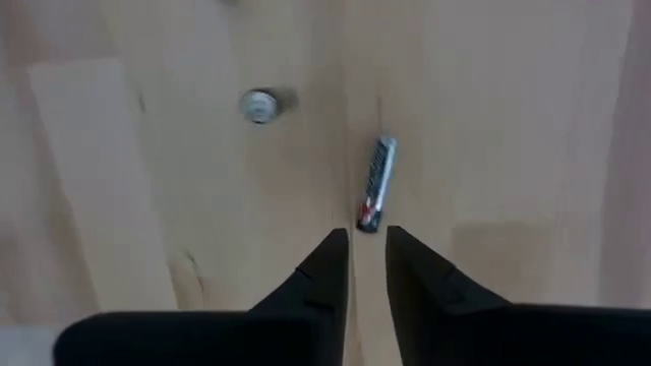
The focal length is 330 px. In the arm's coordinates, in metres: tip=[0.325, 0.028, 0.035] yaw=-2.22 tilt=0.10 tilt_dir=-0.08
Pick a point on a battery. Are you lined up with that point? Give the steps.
Battery: pixel (382, 162)
Going straight down, the gripper lands at: (356, 203)
Offset right in the picture ≈ 0.010 m
Offset up in the picture ≈ 0.019 m
Picture right, in the arm's axes = (cos(yaw), sin(yaw)) = (cos(-2.22), sin(-2.22)) = (-0.605, -0.797)
Picture up, in the arm's axes = (-sin(yaw), cos(yaw)) = (0.797, -0.605)
Move = offset right × picture right + offset up × picture up = 0.010 × (-0.605, -0.797) + 0.019 × (0.797, -0.605) = (0.009, -0.019) m
Goal = tip + move = (0.325, 0.028) + (0.009, -0.019) = (0.334, 0.009) m
Distance to move = √(0.009² + (-0.019)²) = 0.021 m
Lined up (within 0.02 m)? 0.021 ≥ 0.02, so no
